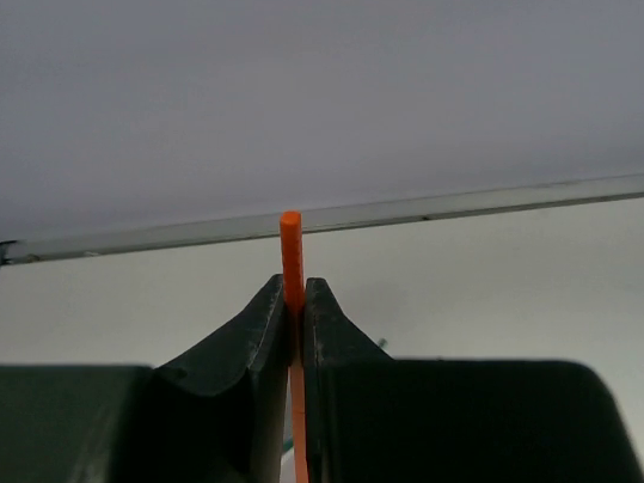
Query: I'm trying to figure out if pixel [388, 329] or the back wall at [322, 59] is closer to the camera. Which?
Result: The back wall at [322, 59]
